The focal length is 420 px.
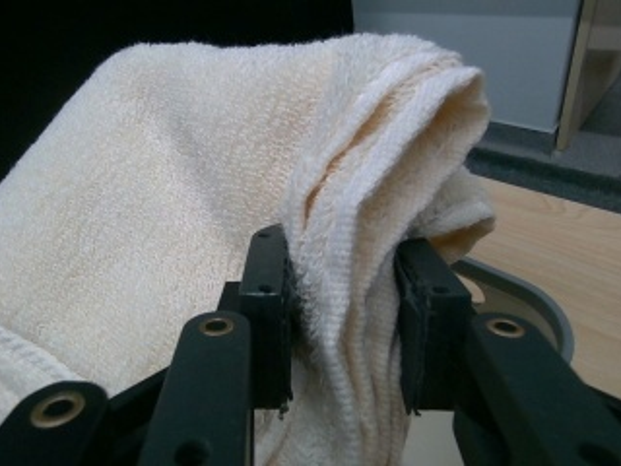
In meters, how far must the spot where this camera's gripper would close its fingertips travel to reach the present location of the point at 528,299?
0.165

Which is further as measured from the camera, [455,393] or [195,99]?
[195,99]

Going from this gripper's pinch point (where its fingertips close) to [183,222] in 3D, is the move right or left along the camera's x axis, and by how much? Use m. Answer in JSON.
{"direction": "left", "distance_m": 0.036}

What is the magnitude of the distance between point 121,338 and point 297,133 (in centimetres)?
6.1

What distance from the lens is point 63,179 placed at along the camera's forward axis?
115mm

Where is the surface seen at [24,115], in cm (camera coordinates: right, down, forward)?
(-49.7, -20.4, 71.2)

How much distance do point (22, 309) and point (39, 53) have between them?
30.96 inches

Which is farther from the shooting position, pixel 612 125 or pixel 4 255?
pixel 612 125

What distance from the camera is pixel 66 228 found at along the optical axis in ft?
0.352

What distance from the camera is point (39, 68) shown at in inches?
27.90

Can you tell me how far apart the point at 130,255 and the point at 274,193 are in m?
0.039

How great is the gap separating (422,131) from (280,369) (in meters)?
0.052

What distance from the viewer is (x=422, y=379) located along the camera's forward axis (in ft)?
0.252

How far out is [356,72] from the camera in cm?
8.5

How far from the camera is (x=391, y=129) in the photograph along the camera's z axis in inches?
3.06

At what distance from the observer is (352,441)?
0.079 meters

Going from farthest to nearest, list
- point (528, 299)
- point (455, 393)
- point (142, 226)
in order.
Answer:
point (528, 299) → point (142, 226) → point (455, 393)

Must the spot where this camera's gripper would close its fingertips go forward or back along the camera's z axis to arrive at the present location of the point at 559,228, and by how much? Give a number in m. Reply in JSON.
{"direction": "forward", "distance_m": 0.256}

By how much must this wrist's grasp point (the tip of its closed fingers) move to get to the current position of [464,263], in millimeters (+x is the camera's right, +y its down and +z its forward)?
(86, 12, 141)

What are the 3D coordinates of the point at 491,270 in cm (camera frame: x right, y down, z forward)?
(10.3, 2.2, 24.3)

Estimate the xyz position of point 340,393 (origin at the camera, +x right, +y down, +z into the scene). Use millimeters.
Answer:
(6, 30, 78)

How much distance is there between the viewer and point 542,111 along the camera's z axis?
127.9 cm

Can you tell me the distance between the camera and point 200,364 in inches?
2.30

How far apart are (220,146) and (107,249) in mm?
38

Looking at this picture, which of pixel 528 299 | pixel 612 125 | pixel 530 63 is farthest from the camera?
pixel 612 125

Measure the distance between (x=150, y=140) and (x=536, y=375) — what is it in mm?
101

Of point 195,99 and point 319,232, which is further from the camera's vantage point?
point 195,99
